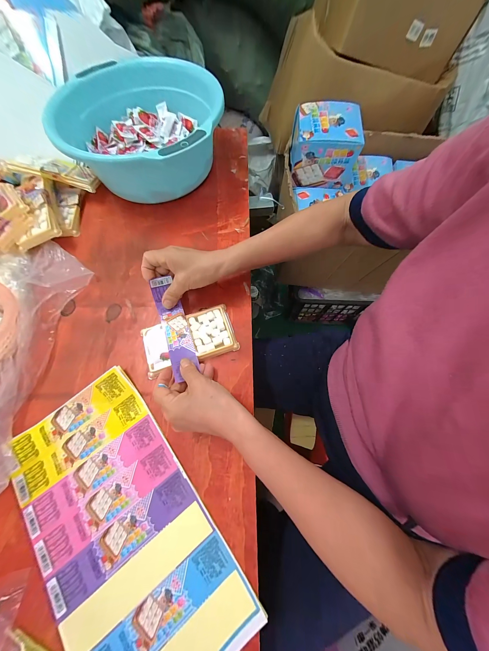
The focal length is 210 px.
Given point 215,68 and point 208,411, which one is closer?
point 208,411

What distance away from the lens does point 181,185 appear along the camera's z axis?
0.40 m

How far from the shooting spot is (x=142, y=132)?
450 mm

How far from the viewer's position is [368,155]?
67.4cm

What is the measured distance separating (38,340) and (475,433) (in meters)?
0.51

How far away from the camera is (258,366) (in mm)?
377

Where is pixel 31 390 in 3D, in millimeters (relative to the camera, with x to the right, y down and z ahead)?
(-306, 94, 303)

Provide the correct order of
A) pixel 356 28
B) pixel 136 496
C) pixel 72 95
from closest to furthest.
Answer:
pixel 136 496, pixel 72 95, pixel 356 28

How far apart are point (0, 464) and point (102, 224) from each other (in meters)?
0.39

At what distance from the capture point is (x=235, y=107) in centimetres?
93.6

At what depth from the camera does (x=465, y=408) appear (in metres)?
0.16

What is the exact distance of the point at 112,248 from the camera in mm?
391

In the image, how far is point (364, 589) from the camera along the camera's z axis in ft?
0.56

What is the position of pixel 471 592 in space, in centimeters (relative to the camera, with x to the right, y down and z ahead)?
(15.0, 17.7, 14.0)

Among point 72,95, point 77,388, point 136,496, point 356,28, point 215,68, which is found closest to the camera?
point 136,496

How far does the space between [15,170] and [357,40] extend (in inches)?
35.30

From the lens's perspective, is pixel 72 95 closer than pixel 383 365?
No

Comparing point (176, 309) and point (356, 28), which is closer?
point (176, 309)

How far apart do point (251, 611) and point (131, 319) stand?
15.12 inches

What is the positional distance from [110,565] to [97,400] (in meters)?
0.18

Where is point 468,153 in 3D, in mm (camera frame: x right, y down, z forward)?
(181, -139, 170)

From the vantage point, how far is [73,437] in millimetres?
283

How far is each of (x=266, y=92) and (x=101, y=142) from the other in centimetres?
81.3
